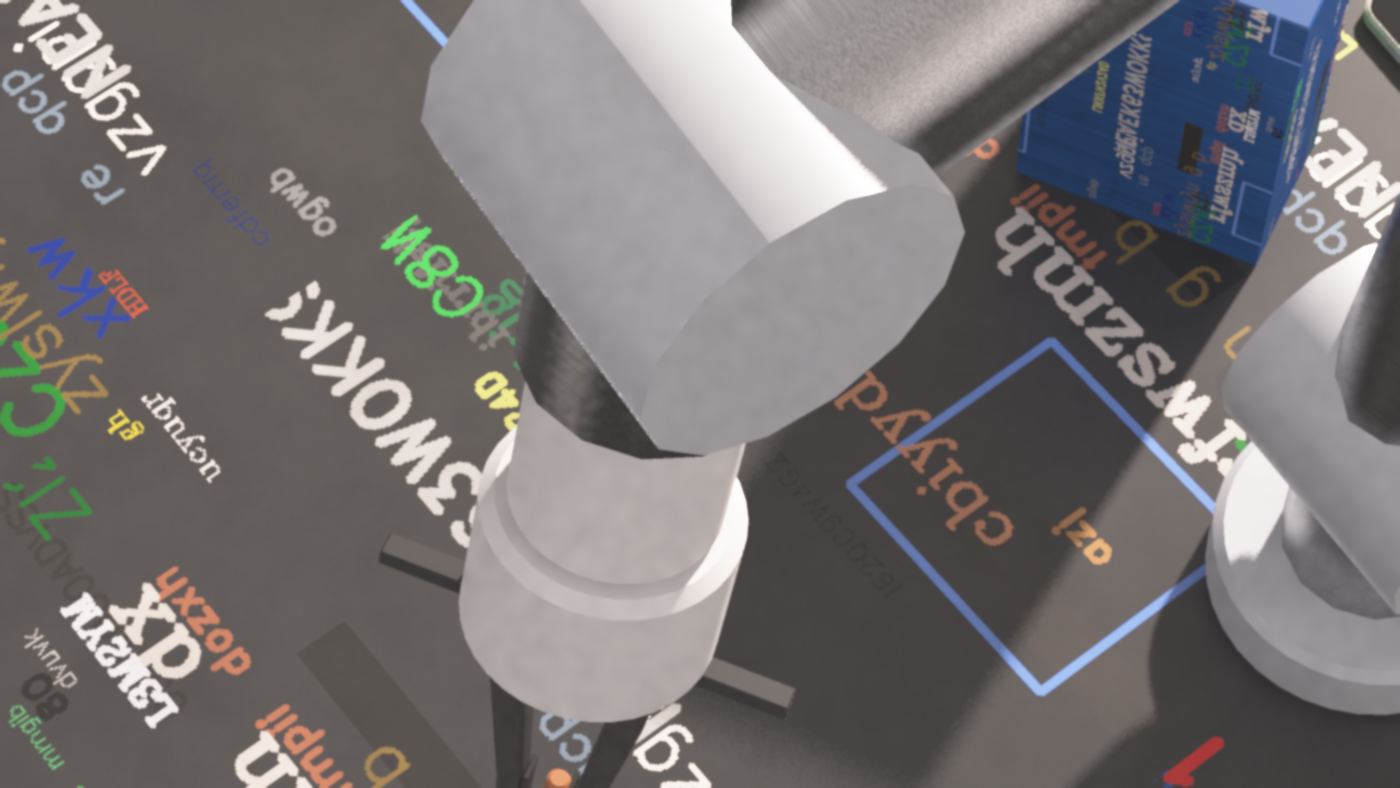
Operator: Please compute the straight-line distance between the spot at pixel (1319,434) and the spot at pixel (790,10). Give it in metres. Round it.
Robot: Somewhere around 0.5 metres.
Operator: Please compute the straight-line distance between the spot at pixel (1351,586) and the spot at pixel (544,603). Give it in metres. Round it.
Robot: Somewhere around 0.5 metres.
Operator: Please compute the straight-line distance between the spot at pixel (1012,461) and the spot at pixel (271,620). Give it in metres. Round it.
Robot: Somewhere around 0.3 metres.
Operator: What is the distance between the camera and the spot at pixel (1351,586) in metres? Round it.
Robot: Looks like 1.4 metres.
Operator: Estimate the camera's range to the spot at pixel (790,10). Give it in metres. Round it.
Robot: Maybe 0.9 metres.
Operator: is the spot at pixel (271,620) closer than 0.77 metres to the camera
True or false?
Robot: False
